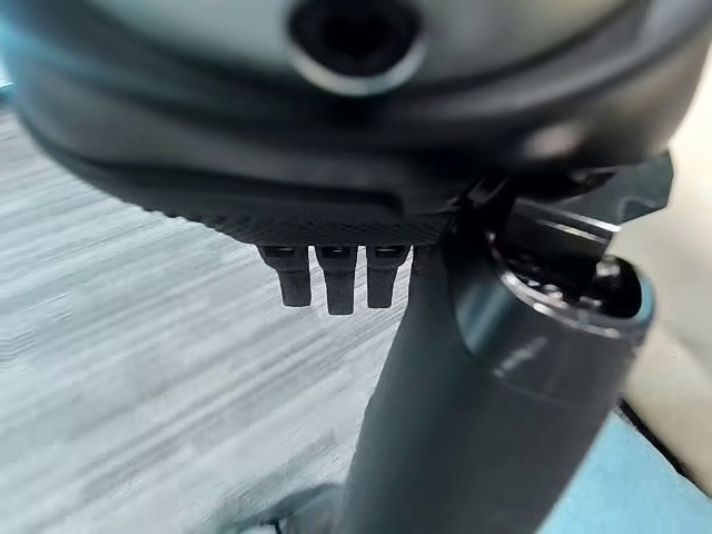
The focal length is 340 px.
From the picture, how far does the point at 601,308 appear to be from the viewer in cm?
6.5

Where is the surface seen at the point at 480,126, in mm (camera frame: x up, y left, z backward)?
(24, -17, -52)

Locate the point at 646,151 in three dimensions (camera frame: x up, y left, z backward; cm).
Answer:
(2.3, -4.8, -5.9)

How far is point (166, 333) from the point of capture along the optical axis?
25.85 inches

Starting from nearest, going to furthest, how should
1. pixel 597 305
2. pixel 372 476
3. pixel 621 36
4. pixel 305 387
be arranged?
pixel 621 36 → pixel 597 305 → pixel 372 476 → pixel 305 387

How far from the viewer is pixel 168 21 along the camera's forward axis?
1.67 inches

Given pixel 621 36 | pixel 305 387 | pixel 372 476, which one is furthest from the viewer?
pixel 305 387

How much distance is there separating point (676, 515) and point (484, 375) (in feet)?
2.19

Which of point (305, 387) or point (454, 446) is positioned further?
point (305, 387)

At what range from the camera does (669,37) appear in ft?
0.15

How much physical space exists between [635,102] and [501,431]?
6.1cm

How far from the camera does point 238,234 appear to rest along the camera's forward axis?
82 mm

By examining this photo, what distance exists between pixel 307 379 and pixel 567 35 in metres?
0.67

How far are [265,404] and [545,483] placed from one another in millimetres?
628

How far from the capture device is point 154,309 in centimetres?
67.4

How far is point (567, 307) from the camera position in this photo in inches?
2.38

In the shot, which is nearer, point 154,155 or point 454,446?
point 154,155

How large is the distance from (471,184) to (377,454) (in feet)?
0.25

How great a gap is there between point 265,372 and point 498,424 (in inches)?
25.28

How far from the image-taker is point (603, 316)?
0.06 m

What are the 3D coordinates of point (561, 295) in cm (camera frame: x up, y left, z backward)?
(-0.3, -3.6, -6.4)

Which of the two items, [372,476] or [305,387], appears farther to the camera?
[305,387]

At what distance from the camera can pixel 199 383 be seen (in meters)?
0.62
